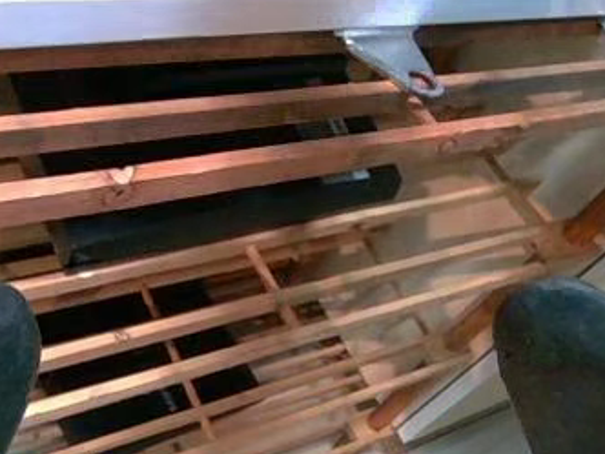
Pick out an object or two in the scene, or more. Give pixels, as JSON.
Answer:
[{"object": "wooden pallet", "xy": [75, 174]}]

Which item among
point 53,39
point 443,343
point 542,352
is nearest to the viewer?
point 542,352

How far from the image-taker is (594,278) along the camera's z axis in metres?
0.692

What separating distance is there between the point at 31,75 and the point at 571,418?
0.252m

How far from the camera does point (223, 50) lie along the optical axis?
0.312m

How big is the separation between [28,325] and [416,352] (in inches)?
27.64

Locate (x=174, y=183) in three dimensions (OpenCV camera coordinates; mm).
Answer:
(-44, -15, 252)

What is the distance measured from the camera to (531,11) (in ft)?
1.374

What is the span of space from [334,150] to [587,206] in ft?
1.316

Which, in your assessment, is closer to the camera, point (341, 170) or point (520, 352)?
point (520, 352)

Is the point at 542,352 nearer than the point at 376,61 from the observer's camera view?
Yes

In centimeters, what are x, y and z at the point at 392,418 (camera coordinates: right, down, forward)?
(10.9, 23.6, 91.6)

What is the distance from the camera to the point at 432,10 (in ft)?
1.197

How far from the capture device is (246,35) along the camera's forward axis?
0.314m

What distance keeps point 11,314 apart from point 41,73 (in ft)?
0.730

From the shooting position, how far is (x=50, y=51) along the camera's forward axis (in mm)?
266

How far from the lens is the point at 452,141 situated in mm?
341

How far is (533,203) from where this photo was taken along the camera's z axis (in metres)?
0.672
